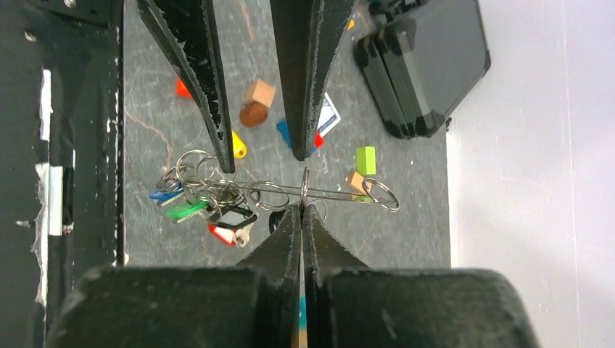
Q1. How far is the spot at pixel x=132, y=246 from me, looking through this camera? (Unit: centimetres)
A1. 35.2

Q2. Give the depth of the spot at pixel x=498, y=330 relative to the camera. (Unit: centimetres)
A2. 3.0

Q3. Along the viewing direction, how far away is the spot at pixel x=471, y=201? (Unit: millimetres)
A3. 758

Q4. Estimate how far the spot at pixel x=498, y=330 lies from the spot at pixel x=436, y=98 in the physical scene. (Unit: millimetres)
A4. 603

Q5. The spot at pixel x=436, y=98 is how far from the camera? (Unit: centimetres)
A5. 57.0

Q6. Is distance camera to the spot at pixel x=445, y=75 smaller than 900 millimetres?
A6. Yes.

